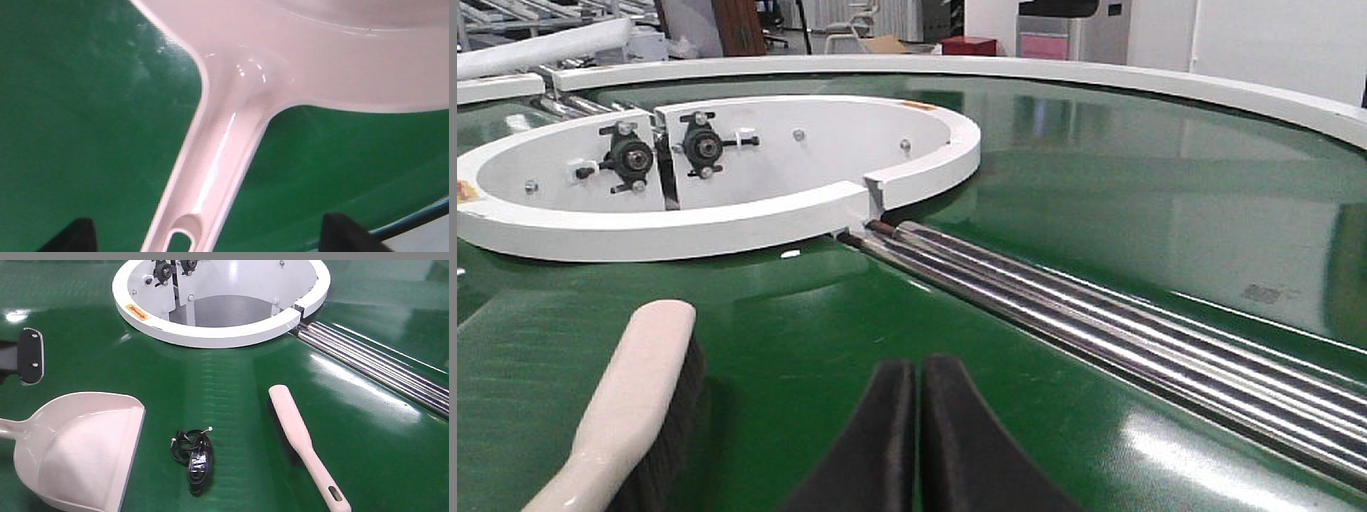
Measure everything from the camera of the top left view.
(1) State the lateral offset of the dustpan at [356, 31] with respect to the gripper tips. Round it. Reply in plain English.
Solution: Measured left/right from the fingertips, the dustpan at [356, 31] sits 0.07 m right.
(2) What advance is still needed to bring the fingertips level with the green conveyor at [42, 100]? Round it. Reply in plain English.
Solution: Looking down the gripper's axis, the fingertips are behind the green conveyor at [42, 100] by 0.18 m.
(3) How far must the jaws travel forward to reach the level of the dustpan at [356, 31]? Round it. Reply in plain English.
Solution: The forward offset of the dustpan at [356, 31] from the gripper's fingertips along the tool axis is 0.09 m.
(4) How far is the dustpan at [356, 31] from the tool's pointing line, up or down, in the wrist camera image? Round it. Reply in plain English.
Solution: In the tool frame, the dustpan at [356, 31]'s up/down displacement from the approach line is 0.05 m up.
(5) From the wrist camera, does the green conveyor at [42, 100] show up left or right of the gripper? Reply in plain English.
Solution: To bring the tool in line with the green conveyor at [42, 100], nudge it left.
